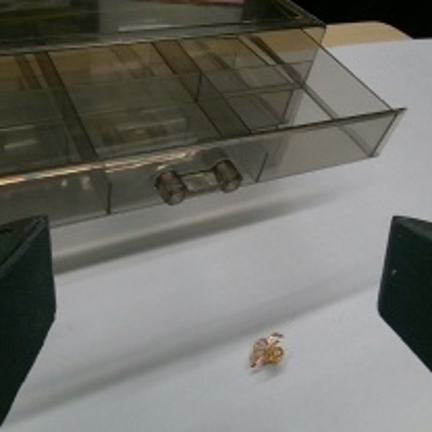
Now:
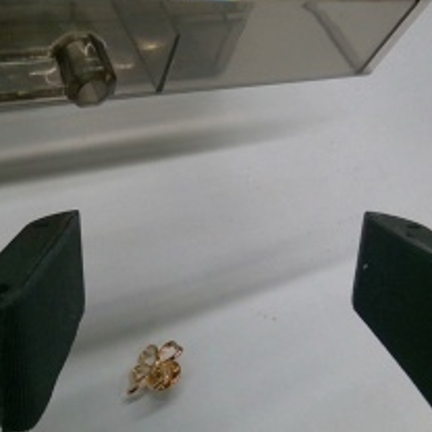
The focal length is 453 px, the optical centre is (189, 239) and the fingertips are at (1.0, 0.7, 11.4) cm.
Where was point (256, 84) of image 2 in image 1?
[308, 170]
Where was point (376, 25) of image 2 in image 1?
[377, 129]
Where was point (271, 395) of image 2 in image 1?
[346, 368]
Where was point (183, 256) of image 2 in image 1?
[273, 284]
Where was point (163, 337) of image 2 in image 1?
[269, 332]
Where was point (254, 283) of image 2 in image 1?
[323, 299]
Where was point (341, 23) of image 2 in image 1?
[358, 130]
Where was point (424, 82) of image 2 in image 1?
out of view
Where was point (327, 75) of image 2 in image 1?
[350, 160]
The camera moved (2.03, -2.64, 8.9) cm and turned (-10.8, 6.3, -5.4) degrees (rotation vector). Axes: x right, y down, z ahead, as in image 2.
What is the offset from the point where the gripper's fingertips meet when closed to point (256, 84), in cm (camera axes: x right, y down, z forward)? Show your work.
Match in image 1: (308, 170)
Lens distortion: small, but the shift is too small to rely on once the turn is undone
Depth ≈ 13.0 cm
Right of the camera = (x - centre x) · depth / focal length = (256 - 189) · 13.0 / 453 = 1.9 cm
Down from the camera = (y - centre y) · depth / focal length = (84 - 239) · 13.0 / 453 = -4.4 cm
From the fingertips = (right, down, depth) - fingertips = (1.9, -4.4, 13.0) - (1.0, 0.7, 11.4) = (0.9, -5.1, 1.6) cm
Would closing now pinch that exact spot? no
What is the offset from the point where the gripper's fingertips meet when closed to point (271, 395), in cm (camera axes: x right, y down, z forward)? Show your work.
Match in image 1: (346, 368)
Lens distortion: small
Without the rotation = (346, 368) rotated by (10.8, -6.3, 5.4) degrees = (279, 288)
Disparity in y = 288 - 395 = -107 px
Pixels from centre = 288 - 239 = 49 px
Depth = (focal length · move down - pixels from centre · move ahead) / disparity = (453 · (-2.64) - 49 · 8.9) / (-107) = (-1195.92 - 436.1) / (-107) = -1632.02 / (-107) = 15.3 cm
Right of the camera = (x - centre x) · depth / focal length = (271 - 189) · 15.3 / 453 = 2.8 cm
Down from the camera = (y - centre y) · depth / focal length = (395 - 239) · 15.3 / 453 = 5.3 cm
From the fingertips = (right, down, depth) - fingertips = (2.8, 5.3, 15.3) - (1.0, 0.7, 11.4) = (1.8, 4.6, 3.9) cm
Would closing now pinch that exact spot? no
